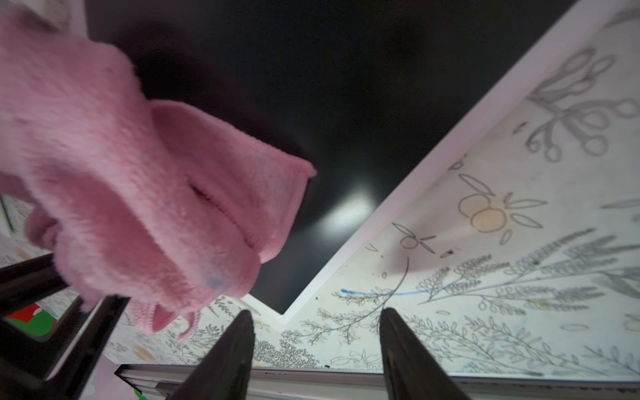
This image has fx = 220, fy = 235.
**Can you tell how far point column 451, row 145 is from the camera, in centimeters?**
8.2 cm

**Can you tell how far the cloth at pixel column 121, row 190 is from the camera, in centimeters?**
6.9 cm

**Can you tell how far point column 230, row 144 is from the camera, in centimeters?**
9.0 cm

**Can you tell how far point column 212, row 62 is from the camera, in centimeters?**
8.4 cm

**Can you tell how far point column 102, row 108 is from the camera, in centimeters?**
6.2 cm

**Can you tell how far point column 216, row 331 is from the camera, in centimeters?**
18.5 cm

